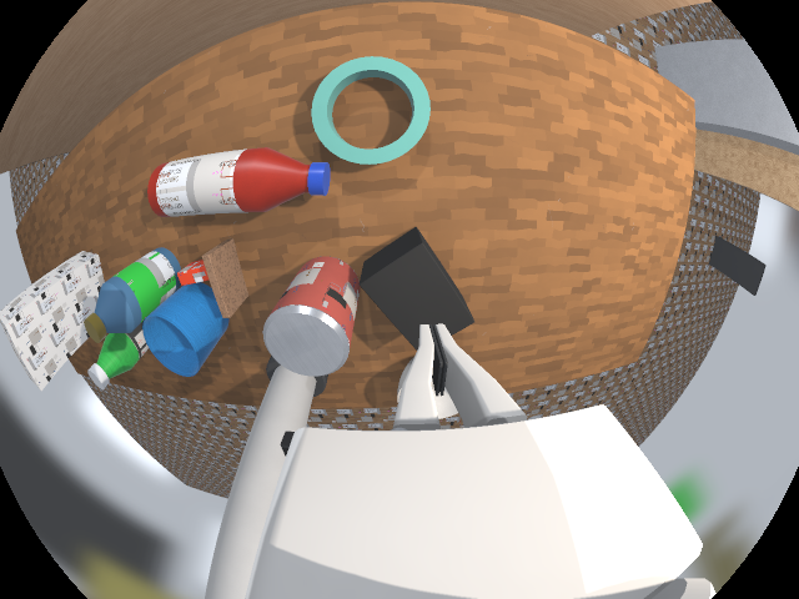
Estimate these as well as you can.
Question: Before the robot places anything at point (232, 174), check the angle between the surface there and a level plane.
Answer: 18°

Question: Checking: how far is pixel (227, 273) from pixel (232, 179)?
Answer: 11.5 centimeters

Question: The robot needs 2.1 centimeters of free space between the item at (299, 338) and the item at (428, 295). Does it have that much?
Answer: No

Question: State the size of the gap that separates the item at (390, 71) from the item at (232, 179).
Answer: 1.0 centimeters

